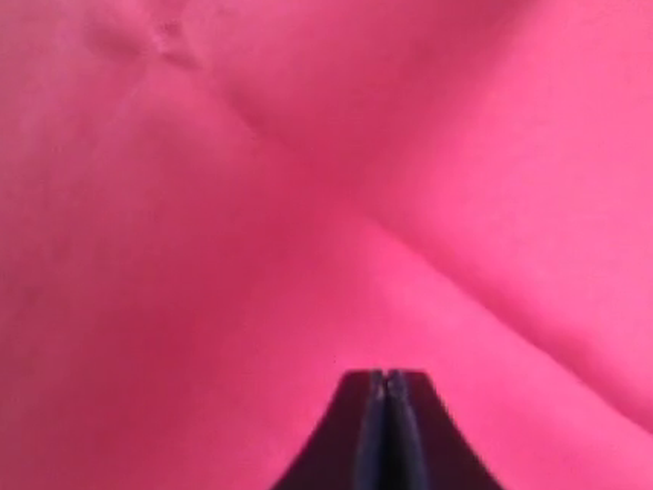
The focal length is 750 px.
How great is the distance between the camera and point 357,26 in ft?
0.633

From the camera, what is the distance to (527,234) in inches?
9.11

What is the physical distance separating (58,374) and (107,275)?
2.3 centimetres

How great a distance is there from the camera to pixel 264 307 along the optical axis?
18.9 centimetres

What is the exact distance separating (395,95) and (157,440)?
0.346ft

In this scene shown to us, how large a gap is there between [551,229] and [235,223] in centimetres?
10.7

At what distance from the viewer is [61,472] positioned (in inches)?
6.71

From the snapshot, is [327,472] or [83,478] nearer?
[327,472]

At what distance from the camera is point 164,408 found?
0.180 meters

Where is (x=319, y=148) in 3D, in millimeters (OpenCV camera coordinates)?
(-2, -25, 194)

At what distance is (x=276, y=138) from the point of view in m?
0.188

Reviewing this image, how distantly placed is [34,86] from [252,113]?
0.049 metres

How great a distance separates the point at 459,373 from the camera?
0.225m

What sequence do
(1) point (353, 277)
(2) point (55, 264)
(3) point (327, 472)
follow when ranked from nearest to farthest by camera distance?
(3) point (327, 472) < (2) point (55, 264) < (1) point (353, 277)

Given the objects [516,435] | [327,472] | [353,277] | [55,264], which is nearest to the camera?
[327,472]

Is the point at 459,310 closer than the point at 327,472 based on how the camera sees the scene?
No

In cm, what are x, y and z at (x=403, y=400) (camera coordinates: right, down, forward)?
(1.1, 2.1, 10.3)

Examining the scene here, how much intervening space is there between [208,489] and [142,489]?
0.016m

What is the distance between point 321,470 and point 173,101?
111 mm

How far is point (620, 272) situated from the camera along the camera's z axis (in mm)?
255

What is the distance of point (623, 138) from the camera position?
0.807 ft

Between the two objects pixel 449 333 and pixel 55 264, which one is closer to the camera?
pixel 55 264

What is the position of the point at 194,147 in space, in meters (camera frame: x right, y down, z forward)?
(-0.031, -0.023, 0.178)
